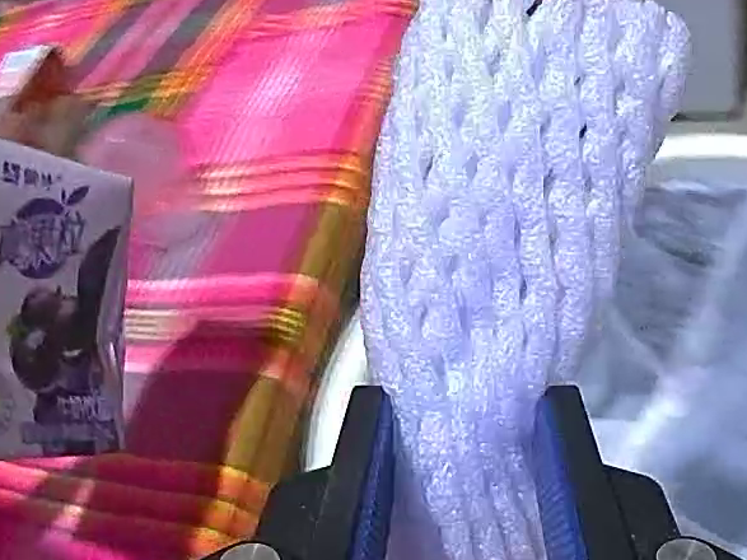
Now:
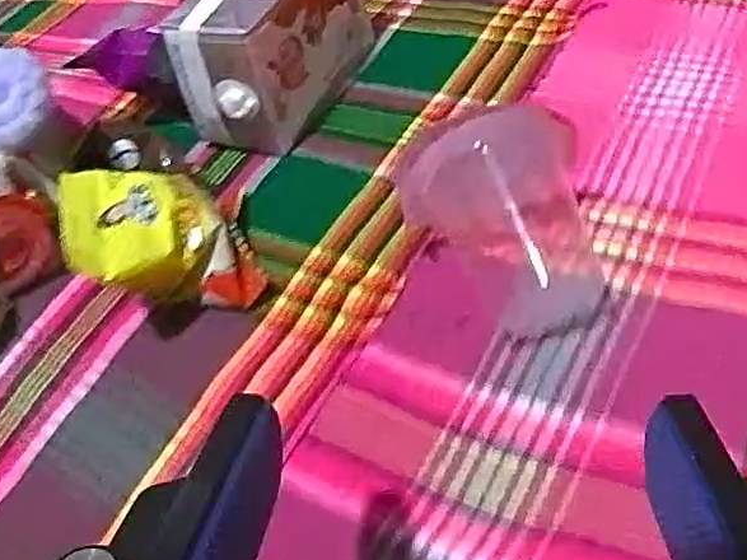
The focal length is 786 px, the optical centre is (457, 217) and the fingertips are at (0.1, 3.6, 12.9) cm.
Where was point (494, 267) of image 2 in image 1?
[147, 220]
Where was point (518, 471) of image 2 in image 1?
[158, 316]
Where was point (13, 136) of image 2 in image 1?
out of view
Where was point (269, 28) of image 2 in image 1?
[6, 116]
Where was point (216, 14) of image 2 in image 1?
out of view
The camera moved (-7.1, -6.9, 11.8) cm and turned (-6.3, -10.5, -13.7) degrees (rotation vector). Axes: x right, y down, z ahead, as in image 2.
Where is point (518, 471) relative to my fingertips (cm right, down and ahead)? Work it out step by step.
In image 1: (158, 316)
Lens distortion: large, but it mostly cancels out here
With the camera's turn undone = (158, 316) rotated by (6.3, 10.5, 13.7) degrees = (309, 174)
Shift in y = 174 - 471 = -297 px
Pixels from centre = 174 - 217 = -43 px
Depth = (focal length * move down - pixels from centre * move ahead) / shift = (786 * (-6.9) - (-43) * 11.8) / (-297) = (-5423.4 - (-507.4)) / (-297) = -4916 / (-297) = 16.6 cm
Right of the camera ≈ 1.3 cm
Down from the camera ≈ 5.5 cm
From the fingertips = (right, down, depth) - fingertips = (1.3, 5.5, 16.6) - (0.1, 3.6, 12.9) = (1.2, 1.9, 3.7) cm
Between the fingers? no
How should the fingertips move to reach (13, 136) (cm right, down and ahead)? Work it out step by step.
In image 1: out of view, so can't triangulate
Depth ≈ 21.1 cm
Right of the camera ≈ -13.5 cm
Down from the camera ≈ -2.5 cm
From the fingertips = (right, down, depth) - fingertips = (-13.5, -2.5, 21.1) - (0.1, 3.6, 12.9) = (-13.6, -6.1, 8.2) cm
Between the fingers? no
